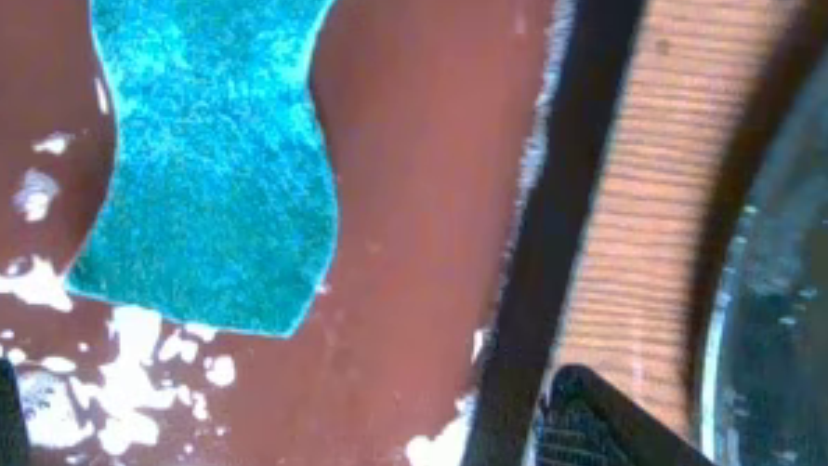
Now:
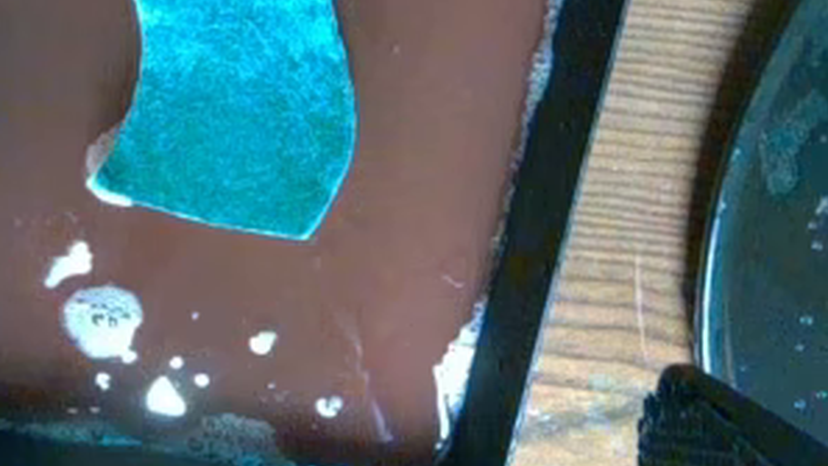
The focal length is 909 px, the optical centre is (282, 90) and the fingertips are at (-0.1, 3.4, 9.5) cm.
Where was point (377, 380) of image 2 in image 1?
out of view
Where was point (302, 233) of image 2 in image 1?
[285, 330]
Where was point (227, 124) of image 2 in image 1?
[204, 221]
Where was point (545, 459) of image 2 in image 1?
out of view
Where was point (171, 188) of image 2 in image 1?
[146, 287]
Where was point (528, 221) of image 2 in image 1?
[521, 308]
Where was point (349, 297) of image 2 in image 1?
[335, 393]
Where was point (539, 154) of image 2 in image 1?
[533, 240]
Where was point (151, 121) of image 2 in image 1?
[125, 217]
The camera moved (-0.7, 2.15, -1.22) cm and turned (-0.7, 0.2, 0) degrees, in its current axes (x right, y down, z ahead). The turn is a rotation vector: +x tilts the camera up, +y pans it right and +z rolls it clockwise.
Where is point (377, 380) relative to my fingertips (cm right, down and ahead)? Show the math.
Same point in image 1: out of view, so can't triangulate
Depth by eye: about 29.0 cm
Right of the camera = (x - centre x) * depth / focal length = (377 - 282) * 29.0 / 909 = 3.0 cm
Down from the camera = (y - centre y) * depth / focal length = (380 - 90) * 29.0 / 909 = 9.3 cm
Offset = (right, down, depth) - fingertips = (3.0, 9.3, 29.0) - (-0.1, 3.4, 9.5) = (3.1, 5.9, 19.5) cm
Is that point where the fingertips would close? no
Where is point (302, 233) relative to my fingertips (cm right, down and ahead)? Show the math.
Same point in image 1: (285, 330)
Lens distortion: small
Corrected for the turn = (285, 330) rotated by (0.7, -0.2, 0) degrees = (282, 318)
Shift in y = 318 - 233 = 85 px
Pixels from centre = 318 - 90 = 228 px
Depth = (focal length * move down - pixels from centre * move ahead) / shift = (909 * 2.15 - 228 * (-1.22)) / 85 = (1954.35 - (-278.16)) / 85 = 2232.51 / 85 = 26.3 cm
Right of the camera = (x - centre x) * depth / focal length = (302 - 282) * 26.3 / 909 = 0.6 cm
Down from the camera = (y - centre y) * depth / focal length = (233 - 90) * 26.3 / 909 = 4.1 cm
Offset = (right, down, depth) - fingertips = (0.6, 4.1, 26.3) - (-0.1, 3.4, 9.5) = (0.7, 0.7, 16.8) cm
Is that point where the fingertips would close? no
